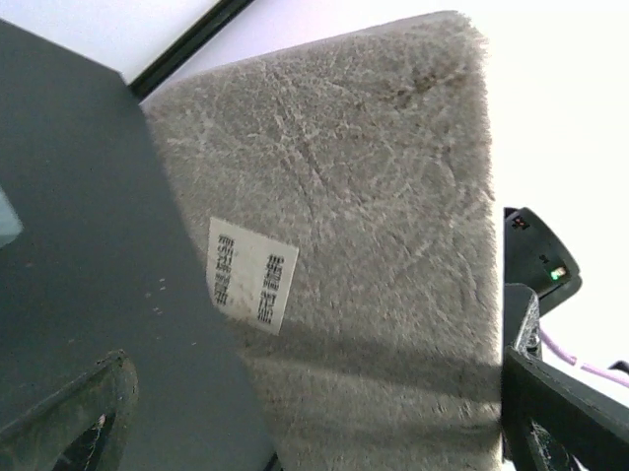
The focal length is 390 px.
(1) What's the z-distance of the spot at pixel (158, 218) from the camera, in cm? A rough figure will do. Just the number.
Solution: 59
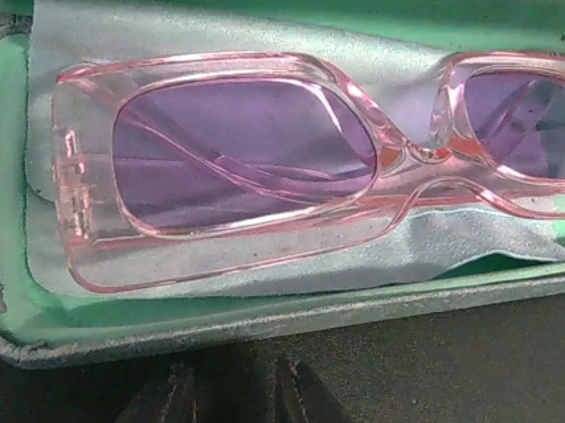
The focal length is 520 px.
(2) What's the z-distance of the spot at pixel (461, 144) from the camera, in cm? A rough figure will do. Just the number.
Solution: 11
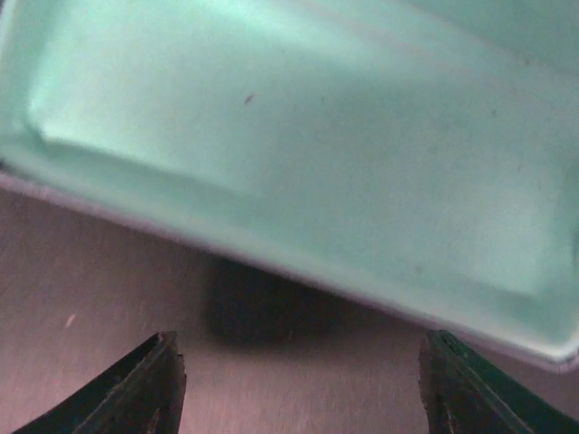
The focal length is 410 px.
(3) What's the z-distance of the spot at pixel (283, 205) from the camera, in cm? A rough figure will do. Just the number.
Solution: 11
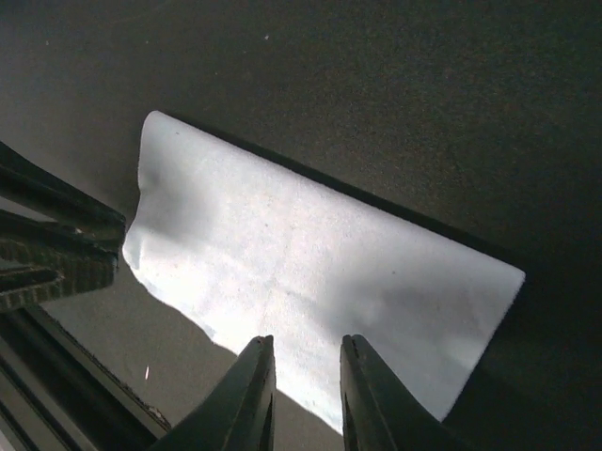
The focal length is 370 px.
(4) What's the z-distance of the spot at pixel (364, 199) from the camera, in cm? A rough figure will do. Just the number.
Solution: 11
